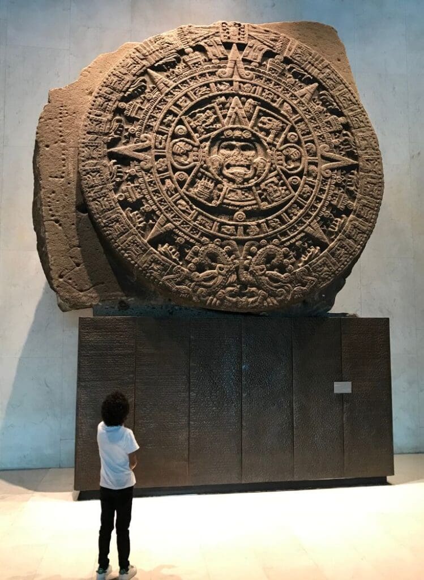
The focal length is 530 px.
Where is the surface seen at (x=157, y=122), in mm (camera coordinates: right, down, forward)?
(-367, -1130, 3582)

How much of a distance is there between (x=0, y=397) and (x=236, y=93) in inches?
124

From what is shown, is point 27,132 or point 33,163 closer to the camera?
point 33,163

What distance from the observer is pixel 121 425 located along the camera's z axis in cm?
226

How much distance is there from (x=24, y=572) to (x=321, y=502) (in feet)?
5.86

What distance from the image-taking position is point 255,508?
10.4ft

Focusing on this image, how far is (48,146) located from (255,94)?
4.86 ft

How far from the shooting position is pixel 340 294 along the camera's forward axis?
5.21 metres

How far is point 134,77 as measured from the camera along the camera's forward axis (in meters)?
3.66

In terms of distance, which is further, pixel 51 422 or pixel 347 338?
pixel 51 422

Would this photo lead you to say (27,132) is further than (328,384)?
Yes

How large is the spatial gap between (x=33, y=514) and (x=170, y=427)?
3.08 ft

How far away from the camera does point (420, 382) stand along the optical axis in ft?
17.4

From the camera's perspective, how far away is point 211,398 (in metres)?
3.48

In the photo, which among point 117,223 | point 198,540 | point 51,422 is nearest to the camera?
point 198,540

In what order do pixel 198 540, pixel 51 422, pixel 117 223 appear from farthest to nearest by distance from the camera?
pixel 51 422, pixel 117 223, pixel 198 540

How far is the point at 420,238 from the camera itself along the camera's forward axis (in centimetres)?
539

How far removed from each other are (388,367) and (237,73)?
2.35m

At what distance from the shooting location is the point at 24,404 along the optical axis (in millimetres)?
4598

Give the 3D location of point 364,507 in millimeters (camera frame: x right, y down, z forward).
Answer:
(920, 1311, 3193)

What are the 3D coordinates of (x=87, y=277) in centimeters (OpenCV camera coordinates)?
(-83, -9, 355)

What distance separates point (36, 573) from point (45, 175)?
2.41 m

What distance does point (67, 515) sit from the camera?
3.07 m
